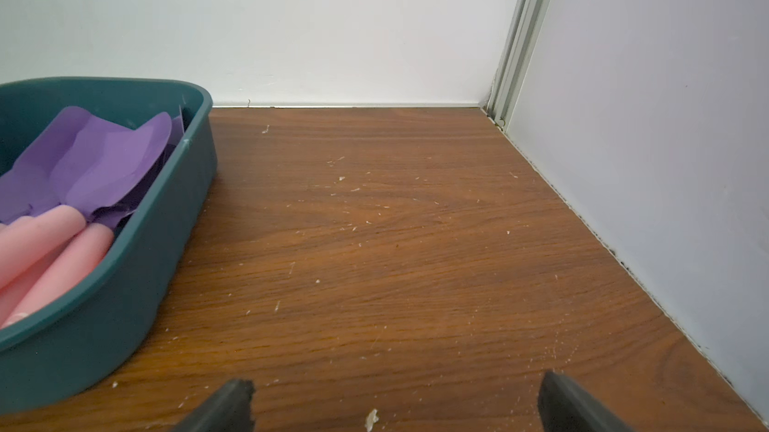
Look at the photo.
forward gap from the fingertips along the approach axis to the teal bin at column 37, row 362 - 1.2 inches
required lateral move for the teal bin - left
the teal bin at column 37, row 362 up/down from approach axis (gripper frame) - 0.9 inches down
